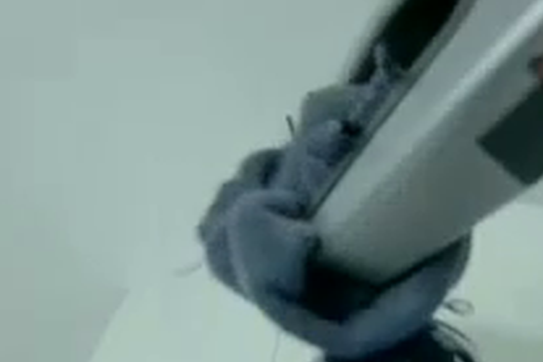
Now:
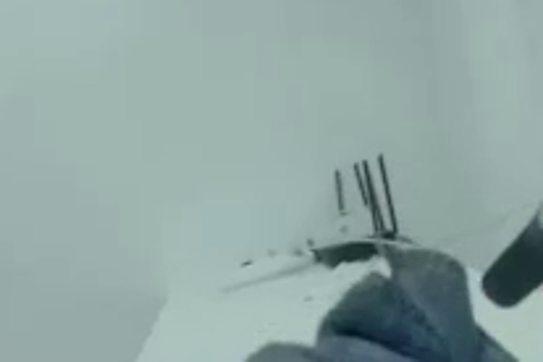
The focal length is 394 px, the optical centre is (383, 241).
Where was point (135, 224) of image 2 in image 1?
[72, 220]
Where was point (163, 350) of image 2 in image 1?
[110, 357]
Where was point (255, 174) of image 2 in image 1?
[194, 137]
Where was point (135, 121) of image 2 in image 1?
[49, 106]
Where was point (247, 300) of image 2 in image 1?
[203, 280]
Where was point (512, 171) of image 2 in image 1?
hidden
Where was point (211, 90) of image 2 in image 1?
[127, 52]
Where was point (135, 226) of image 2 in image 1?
[72, 223]
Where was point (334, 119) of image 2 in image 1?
[273, 59]
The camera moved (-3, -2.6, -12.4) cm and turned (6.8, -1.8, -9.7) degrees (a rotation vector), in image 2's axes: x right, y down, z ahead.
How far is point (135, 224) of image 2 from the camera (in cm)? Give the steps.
In image 1: (72, 220)
Lens distortion: too large to triangulate
Depth ≈ 88.3 cm
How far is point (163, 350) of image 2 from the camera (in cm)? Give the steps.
In image 1: (110, 357)
Lens distortion: too large to triangulate
Depth ≈ 59.8 cm
